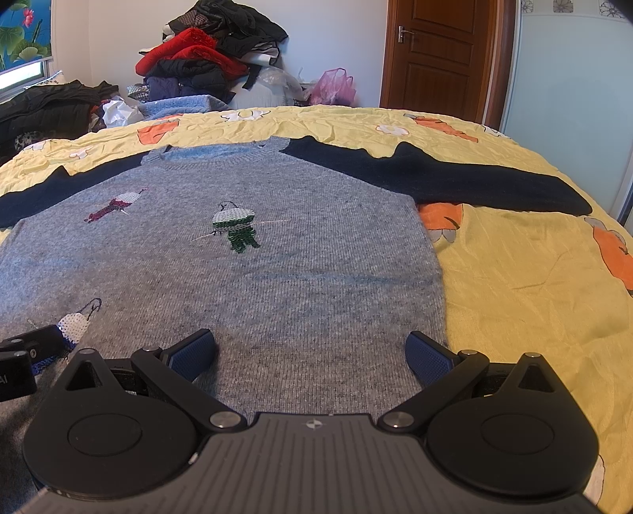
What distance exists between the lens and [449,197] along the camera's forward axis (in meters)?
0.26

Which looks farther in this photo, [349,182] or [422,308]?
[349,182]

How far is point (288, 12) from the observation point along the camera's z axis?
1589 mm

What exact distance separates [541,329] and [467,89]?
2489 millimetres

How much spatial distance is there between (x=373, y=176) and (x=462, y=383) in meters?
0.26

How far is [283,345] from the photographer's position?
14.1 cm

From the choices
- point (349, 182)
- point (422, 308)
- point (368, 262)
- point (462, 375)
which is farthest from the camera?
point (349, 182)

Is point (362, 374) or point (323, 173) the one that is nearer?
point (362, 374)

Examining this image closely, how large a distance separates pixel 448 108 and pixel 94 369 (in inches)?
101.35

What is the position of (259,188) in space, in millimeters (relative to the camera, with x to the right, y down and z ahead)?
(-51, -73, 272)

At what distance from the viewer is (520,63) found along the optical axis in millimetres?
783

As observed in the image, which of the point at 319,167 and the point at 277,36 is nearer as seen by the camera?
the point at 319,167

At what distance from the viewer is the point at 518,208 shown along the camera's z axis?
0.853ft

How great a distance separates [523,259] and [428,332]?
0.427ft

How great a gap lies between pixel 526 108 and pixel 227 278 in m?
1.30

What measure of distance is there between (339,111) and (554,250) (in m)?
0.51

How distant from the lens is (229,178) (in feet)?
0.95

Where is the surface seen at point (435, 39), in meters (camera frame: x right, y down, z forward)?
(0.927, -1.717, 1.603)

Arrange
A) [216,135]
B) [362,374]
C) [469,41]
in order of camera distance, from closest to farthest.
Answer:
[362,374] < [216,135] < [469,41]

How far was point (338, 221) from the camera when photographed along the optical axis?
22.6 cm

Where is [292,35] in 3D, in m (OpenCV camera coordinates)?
(-0.153, -1.724, 1.717)

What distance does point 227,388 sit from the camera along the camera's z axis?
12.1 centimetres

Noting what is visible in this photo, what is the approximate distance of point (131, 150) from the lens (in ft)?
1.30
